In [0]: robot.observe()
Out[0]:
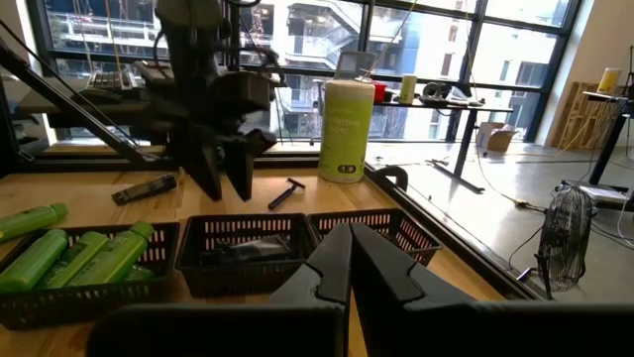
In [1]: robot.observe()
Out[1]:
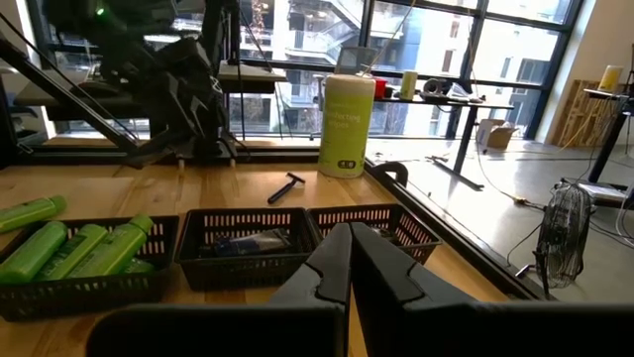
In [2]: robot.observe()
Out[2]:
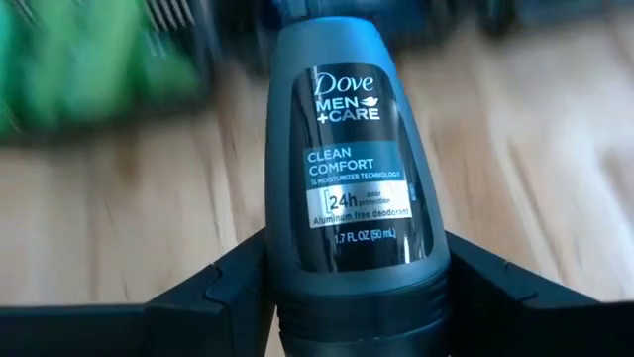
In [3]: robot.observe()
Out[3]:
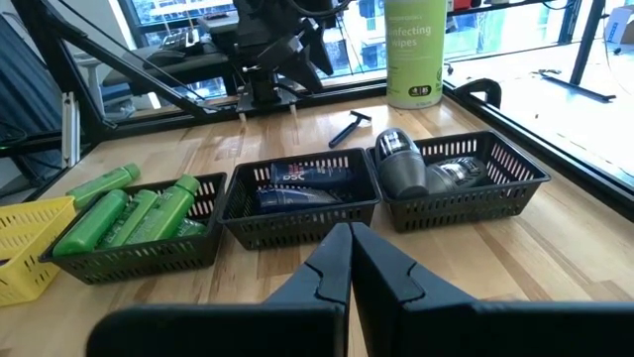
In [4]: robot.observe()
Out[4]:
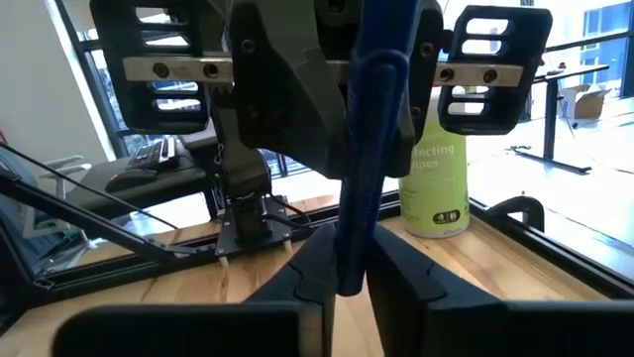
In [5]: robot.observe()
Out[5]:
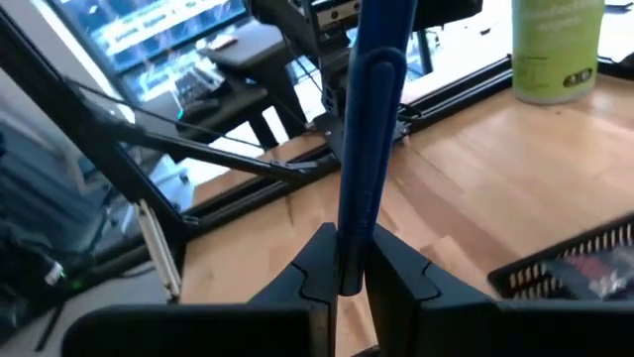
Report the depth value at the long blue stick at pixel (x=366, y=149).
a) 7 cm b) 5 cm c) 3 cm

a

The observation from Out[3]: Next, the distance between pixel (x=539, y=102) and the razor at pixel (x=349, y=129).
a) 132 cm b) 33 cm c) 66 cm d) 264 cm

d

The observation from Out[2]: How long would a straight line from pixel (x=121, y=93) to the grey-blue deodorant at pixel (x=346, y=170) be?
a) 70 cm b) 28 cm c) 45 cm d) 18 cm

d

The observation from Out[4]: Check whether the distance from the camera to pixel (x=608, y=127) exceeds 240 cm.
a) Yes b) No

a

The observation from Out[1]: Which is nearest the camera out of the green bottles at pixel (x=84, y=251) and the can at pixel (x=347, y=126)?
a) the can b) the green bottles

b

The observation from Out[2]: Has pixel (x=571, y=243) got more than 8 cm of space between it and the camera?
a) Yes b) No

a

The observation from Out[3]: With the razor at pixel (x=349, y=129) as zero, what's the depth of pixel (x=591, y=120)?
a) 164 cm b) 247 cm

a

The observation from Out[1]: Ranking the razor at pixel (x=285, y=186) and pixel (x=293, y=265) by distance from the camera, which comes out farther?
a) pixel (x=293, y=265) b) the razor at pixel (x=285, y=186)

b

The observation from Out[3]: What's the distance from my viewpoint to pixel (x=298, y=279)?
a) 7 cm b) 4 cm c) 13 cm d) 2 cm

a

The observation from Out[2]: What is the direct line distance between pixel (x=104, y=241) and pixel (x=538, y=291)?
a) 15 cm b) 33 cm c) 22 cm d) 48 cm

c

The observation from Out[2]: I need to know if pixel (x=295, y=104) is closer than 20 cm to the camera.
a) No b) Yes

b

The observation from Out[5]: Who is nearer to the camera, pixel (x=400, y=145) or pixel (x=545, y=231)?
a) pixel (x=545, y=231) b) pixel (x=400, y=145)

a

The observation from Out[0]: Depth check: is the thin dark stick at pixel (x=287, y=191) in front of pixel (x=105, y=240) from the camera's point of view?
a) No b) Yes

a

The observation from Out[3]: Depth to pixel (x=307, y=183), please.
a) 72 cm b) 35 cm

b

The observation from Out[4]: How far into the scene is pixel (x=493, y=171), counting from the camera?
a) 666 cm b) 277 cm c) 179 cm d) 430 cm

b

